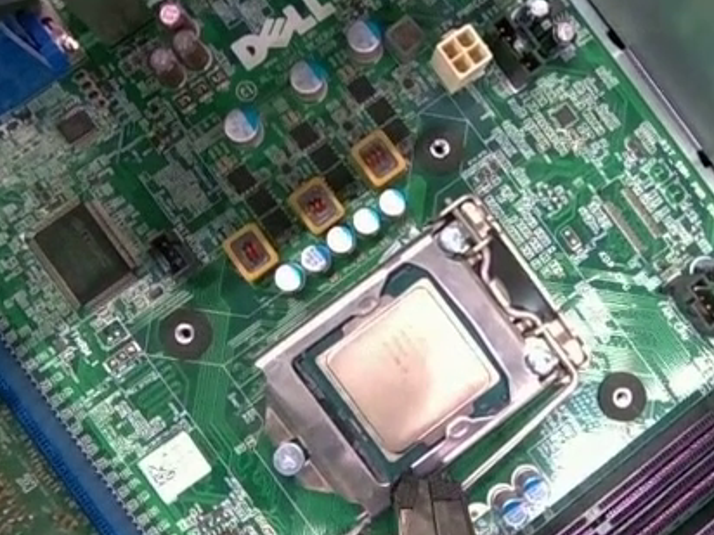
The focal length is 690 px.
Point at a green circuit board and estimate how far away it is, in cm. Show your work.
Pixel: (605, 208)
Opposite edges: (74, 432), (604, 42)
Span in pixels = √((604 − 74)² + (432 − 42)²) = 658 px
True span ≈ 16.0 cm
Depth = focal length × true span / span in pixels = 690 × 16.0 / 658 = 16.8 cm
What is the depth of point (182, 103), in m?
0.17
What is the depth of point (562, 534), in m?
0.16
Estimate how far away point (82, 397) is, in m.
0.16
